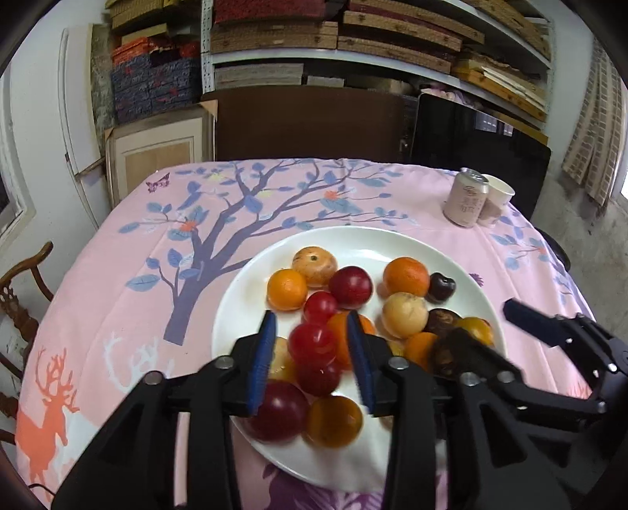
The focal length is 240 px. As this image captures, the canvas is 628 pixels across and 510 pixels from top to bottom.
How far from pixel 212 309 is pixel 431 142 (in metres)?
1.044

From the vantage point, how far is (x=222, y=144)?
92.5cm

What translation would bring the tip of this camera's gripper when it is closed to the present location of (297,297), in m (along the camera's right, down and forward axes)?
(-0.011, -0.002, 0.071)

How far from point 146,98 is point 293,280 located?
1320 millimetres

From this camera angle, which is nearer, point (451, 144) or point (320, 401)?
point (320, 401)

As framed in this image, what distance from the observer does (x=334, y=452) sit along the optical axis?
0.127m

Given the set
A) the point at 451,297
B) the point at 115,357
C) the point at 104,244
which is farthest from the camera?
the point at 104,244

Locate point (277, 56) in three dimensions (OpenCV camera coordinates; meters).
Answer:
(-0.137, -0.836, 0.733)

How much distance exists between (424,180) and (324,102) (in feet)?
2.130

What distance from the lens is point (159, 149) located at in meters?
0.869

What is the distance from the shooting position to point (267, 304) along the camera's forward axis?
218 millimetres

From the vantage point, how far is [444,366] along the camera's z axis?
12.2cm

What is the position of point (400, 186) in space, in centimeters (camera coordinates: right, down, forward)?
(17.5, -13.9, 42.9)

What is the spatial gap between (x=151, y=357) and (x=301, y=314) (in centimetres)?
14.9

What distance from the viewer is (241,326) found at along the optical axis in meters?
0.188

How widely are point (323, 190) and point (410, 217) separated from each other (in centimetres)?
15.1

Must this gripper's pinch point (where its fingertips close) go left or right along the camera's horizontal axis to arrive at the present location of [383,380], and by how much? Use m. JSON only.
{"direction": "right", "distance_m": 0.025}

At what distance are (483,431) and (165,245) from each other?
347mm

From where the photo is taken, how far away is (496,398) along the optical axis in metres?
0.050

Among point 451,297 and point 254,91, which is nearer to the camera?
point 451,297

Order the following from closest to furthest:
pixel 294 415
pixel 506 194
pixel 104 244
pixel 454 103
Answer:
pixel 294 415
pixel 104 244
pixel 506 194
pixel 454 103

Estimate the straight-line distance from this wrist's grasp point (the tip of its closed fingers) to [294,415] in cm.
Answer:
5.5

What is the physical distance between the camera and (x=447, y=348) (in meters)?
0.124

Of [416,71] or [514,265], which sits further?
[416,71]

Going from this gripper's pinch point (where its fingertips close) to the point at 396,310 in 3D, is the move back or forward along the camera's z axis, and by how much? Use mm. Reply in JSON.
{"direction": "forward", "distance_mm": 54}

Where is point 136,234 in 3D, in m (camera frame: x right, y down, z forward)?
(-0.259, -0.036, 0.292)

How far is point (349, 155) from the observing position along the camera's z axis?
39.53 inches
